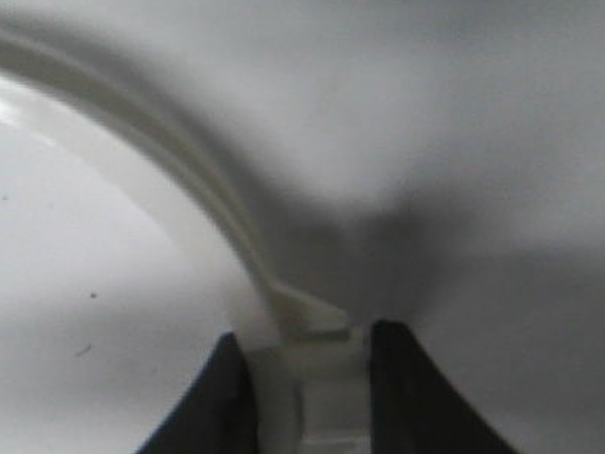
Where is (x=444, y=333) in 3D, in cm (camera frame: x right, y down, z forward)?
(2.5, 1.9, 13.5)

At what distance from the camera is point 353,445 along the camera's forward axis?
8.2 centimetres

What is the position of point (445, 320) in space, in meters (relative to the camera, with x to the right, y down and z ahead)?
(0.025, 0.016, 0.134)

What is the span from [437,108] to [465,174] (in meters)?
0.012

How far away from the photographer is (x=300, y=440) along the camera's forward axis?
9.1 centimetres

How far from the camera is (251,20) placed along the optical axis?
0.118 metres

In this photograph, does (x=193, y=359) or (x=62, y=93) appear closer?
(x=62, y=93)

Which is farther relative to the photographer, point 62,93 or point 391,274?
point 391,274

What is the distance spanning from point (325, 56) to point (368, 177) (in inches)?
0.84

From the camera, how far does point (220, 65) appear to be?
0.121 m

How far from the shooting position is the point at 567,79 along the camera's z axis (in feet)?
0.393

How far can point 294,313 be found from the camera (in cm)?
12.3

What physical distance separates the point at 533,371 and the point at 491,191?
35mm

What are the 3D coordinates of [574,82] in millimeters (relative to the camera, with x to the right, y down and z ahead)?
(43, -23, 120)

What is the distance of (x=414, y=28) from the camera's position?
118mm

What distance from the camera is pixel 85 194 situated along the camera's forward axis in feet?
0.397

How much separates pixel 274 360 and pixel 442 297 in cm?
4.1

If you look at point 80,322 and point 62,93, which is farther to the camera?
point 80,322

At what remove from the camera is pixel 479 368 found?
137mm
